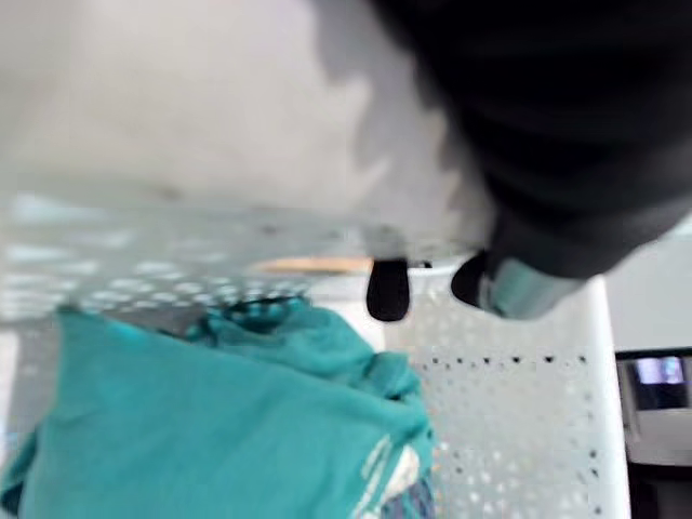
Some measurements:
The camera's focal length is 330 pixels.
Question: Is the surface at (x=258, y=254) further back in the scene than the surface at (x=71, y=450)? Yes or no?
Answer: No.

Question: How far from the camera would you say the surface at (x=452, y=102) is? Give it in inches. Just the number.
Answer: 1.8

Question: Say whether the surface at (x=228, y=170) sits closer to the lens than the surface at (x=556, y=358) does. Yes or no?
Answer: Yes.

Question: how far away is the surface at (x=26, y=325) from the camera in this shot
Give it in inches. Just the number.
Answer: 4.3

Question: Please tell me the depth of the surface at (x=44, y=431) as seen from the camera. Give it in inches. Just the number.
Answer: 4.0

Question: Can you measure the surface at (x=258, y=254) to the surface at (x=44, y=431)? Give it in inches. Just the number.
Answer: 3.9

